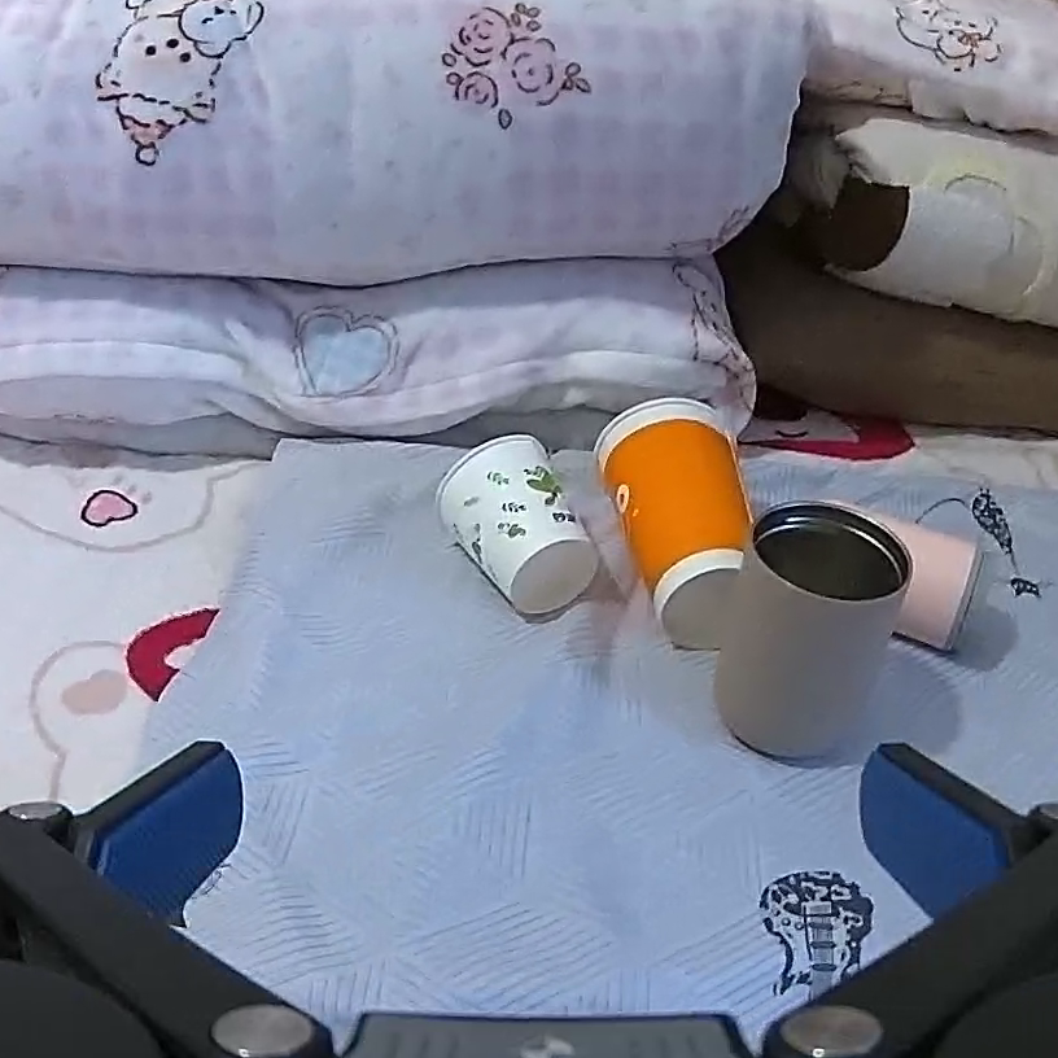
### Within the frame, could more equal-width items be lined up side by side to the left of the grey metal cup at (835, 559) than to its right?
yes

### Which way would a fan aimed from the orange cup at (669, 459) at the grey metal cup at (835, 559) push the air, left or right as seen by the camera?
right

